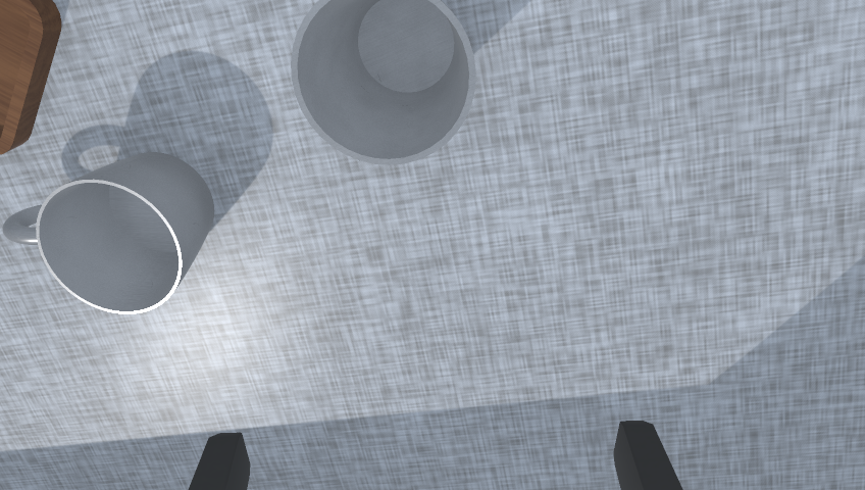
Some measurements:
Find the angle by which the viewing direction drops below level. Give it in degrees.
63
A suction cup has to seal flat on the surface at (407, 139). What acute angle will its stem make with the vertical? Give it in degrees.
81
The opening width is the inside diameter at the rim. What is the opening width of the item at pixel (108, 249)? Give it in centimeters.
7.7
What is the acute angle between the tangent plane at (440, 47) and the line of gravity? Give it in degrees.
90
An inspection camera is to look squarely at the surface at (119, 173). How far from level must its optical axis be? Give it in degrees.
5
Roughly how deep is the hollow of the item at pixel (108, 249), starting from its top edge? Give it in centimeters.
6.1
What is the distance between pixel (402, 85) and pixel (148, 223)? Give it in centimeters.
18.5
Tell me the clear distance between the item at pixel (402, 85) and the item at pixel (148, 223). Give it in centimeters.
10.3
